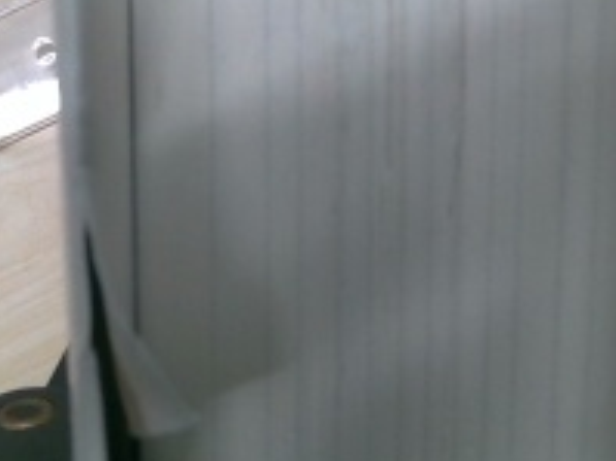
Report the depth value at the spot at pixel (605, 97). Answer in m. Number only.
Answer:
0.064
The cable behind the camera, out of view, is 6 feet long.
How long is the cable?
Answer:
6 feet
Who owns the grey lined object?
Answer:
The photo can't tell.
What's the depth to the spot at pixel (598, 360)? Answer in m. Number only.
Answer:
0.066
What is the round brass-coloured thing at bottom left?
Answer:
It looks like a metal eyelet set in something black.
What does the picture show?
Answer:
A blurry close-up of a grey surface with fine vertical lines and a torn or folded flap, with a pale wood-look surface behind it on the left.
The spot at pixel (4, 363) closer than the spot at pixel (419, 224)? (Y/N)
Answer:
N.
